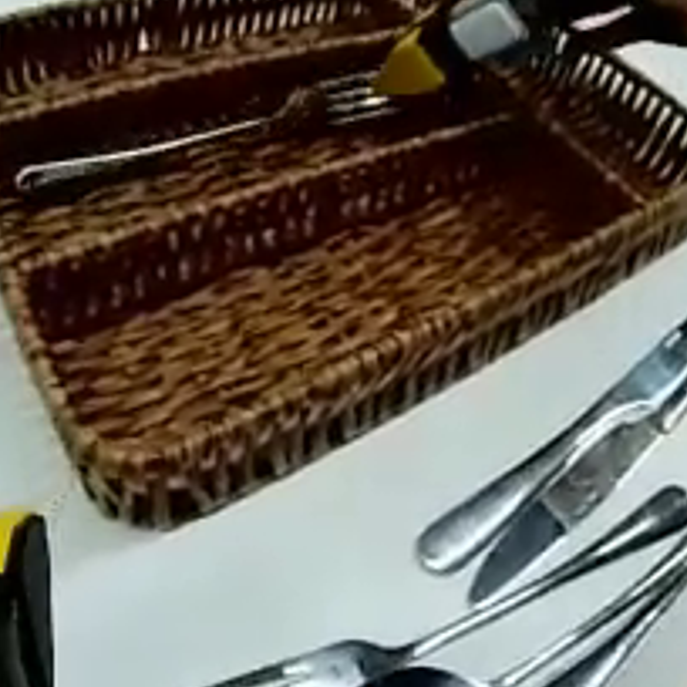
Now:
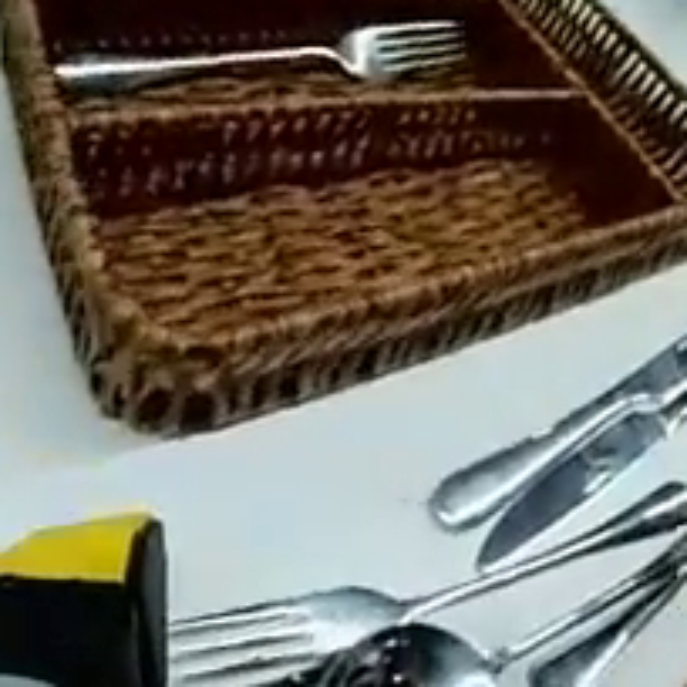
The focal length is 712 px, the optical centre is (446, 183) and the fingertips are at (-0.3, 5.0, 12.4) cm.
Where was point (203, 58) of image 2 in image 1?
[154, 159]
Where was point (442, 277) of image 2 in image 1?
[407, 329]
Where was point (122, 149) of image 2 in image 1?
[79, 277]
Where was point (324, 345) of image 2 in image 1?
[285, 424]
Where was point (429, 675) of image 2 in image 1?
out of view
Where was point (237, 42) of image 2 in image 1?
[185, 131]
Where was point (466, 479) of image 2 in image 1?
[451, 522]
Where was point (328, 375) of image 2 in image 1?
[299, 449]
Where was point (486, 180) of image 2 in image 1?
[446, 218]
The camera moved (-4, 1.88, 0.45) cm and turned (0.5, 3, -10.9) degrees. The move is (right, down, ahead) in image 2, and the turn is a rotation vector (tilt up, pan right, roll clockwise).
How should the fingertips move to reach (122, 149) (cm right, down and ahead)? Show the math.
Match in image 1: (79, 277)
Lens distortion: too large to triangulate
Depth by eye: about 20.9 cm
Right of the camera: about -10.3 cm
Down from the camera: about -1.1 cm
From the fingertips = (right, down, depth) - fingertips = (-10.3, -1.1, 20.9) - (-0.3, 5.0, 12.4) = (-10.0, -6.1, 8.5) cm
Between the fingers? no
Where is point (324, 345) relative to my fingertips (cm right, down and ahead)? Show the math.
Match in image 1: (285, 424)
Lens distortion: too large to triangulate
Depth by eye: about 19.0 cm
Right of the camera = (x - centre x) * depth / focal length = (324 - 446) * 19.0 / 712 = -3.3 cm
Down from the camera = (y - centre y) * depth / focal length = (345 - 183) * 19.0 / 712 = 4.3 cm
From the fingertips = (right, down, depth) - fingertips = (-3.3, 4.3, 19.0) - (-0.3, 5.0, 12.4) = (-3.0, -0.7, 6.6) cm
Between the fingers? no
